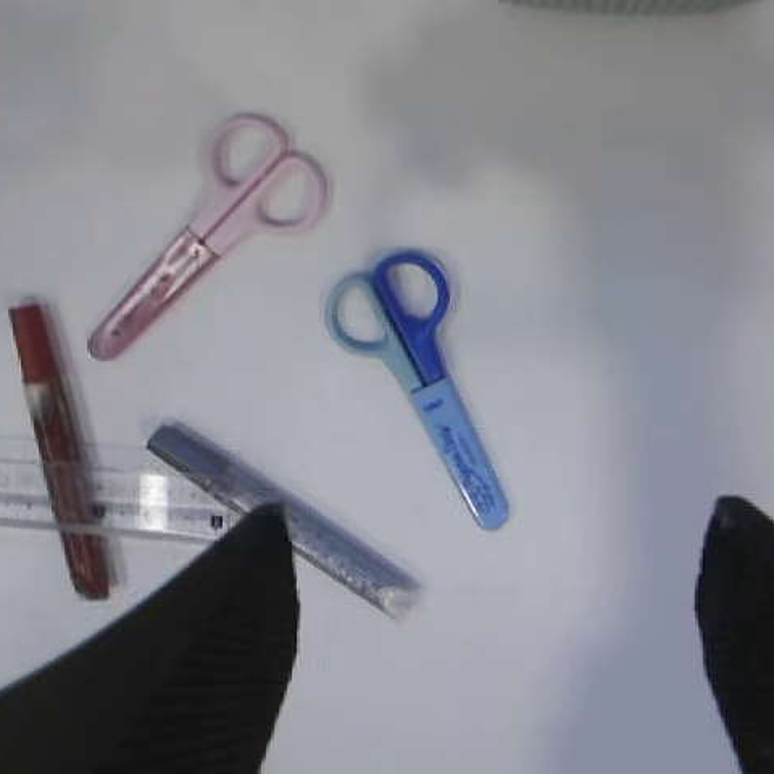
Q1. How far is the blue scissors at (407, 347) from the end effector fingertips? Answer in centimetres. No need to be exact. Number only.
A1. 21

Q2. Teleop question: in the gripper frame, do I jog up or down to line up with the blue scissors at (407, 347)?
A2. down

